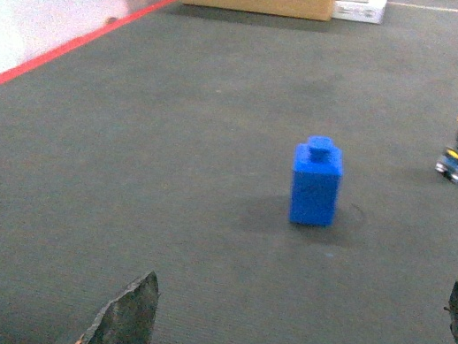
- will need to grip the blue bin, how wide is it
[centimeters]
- 4 centimetres.
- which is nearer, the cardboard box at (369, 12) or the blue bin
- The blue bin.
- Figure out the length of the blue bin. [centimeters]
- 9 centimetres.
